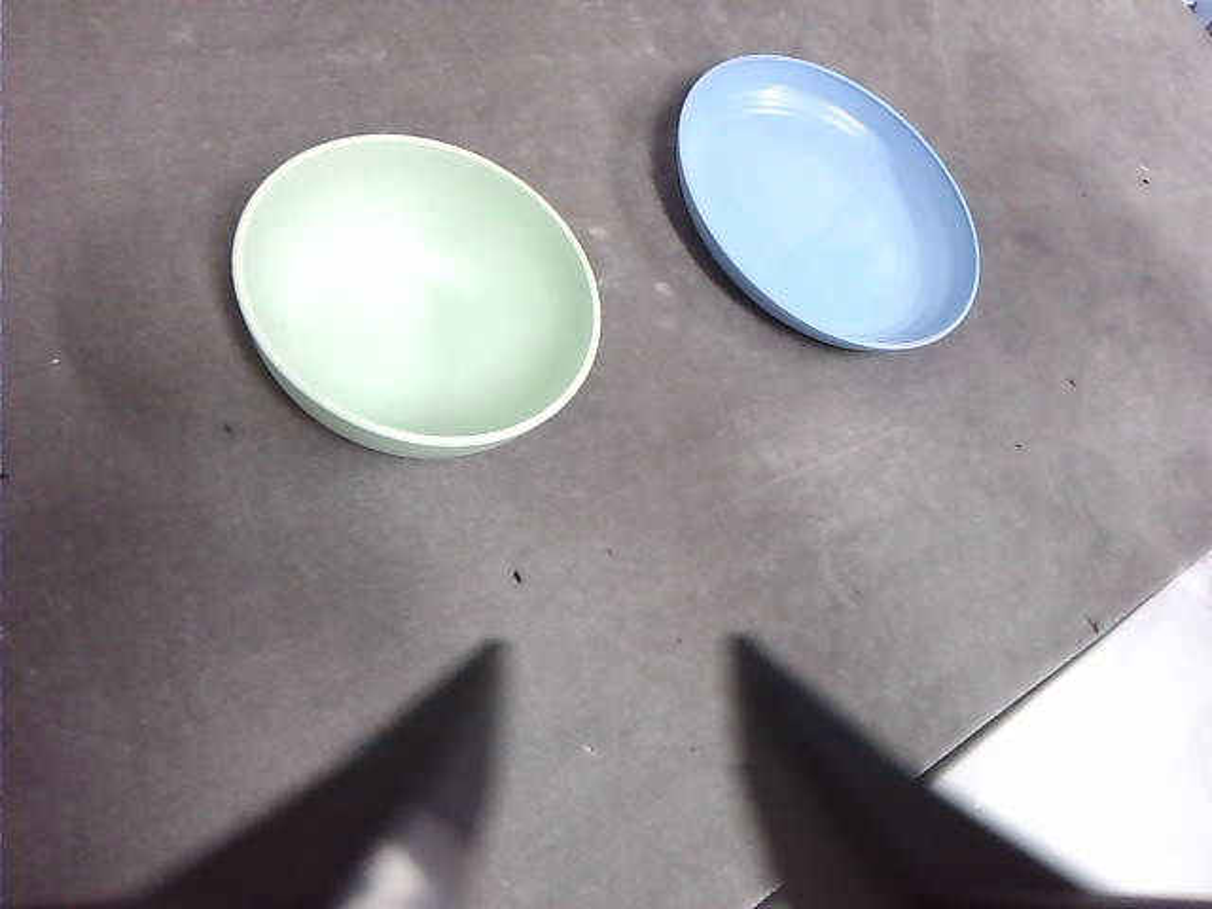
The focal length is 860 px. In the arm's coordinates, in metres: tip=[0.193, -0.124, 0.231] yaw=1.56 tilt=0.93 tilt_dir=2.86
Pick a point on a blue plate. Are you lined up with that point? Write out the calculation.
Blue plate: at (828, 201)
Spot straight below the gripper: (413, 835)
Gap right in the image ≈ 0.200 m
Gap up in the image ≈ 0.354 m
Image right, in the arm's axes = (cos(yaw), sin(yaw)) = (cos(1.56), sin(1.56)) = (0.011, 1.000)
Image up, in the arm's axes = (-sin(yaw), cos(yaw)) = (-1.000, 0.011)
Move = gap right * image right + gap up * image up = 0.200 * (0.011, 1.000) + 0.354 * (-1.000, 0.011) = (-0.352, 0.204) m
New position = tip + move = (0.193, -0.124) + (-0.352, 0.204) = (-0.159, 0.080) m
Length of the move = sqrt((-0.352)^2 + 0.204^2) = 0.407 m
Lined up (within 0.02 m)? 0.407 >= 0.02, so no
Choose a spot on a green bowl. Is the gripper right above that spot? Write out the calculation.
Green bowl: at (417, 290)
Spot straight below the gripper: (413, 835)
Gap right in the image ≈ -0.027 m
Gap up in the image ≈ 0.215 m
Image right, in the arm's axes = (cos(yaw), sin(yaw)) = (cos(1.56), sin(1.56)) = (0.011, 1.000)
Image up, in the arm's axes = (-sin(yaw), cos(yaw)) = (-1.000, 0.011)
Move = gap right * image right + gap up * image up = -0.027 * (0.011, 1.000) + 0.215 * (-1.000, 0.011) = (-0.215, -0.025) m
New position = tip + move = (0.193, -0.124) + (-0.215, -0.025) = (-0.022, -0.149) m
Length of the move = sqrt((-0.215)^2 + (-0.025)^2) = 0.216 m
Lined up (within 0.02 m)? 0.216 >= 0.02, so no
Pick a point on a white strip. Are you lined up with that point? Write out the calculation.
White strip: at (1116, 760)
Spot straight below the gripper: (413, 835)
Gap right in the image ≈ 0.344 m
Gap up in the image ≈ 0.049 m
Image right, in the arm's axes = (cos(yaw), sin(yaw)) = (cos(1.56), sin(1.56)) = (0.011, 1.000)
Image up, in the arm's axes = (-sin(yaw), cos(yaw)) = (-1.000, 0.011)
Move = gap right * image right + gap up * image up = 0.344 * (0.011, 1.000) + 0.049 * (-1.000, 0.011) = (-0.045, 0.345) m
New position = tip + move = (0.193, -0.124) + (-0.045, 0.345) = (0.148, 0.221) m
Length of the move = sqrt((-0.045)^2 + 0.345^2) = 0.348 m
Lined up (within 0.02 m)? 0.348 >= 0.02, so no
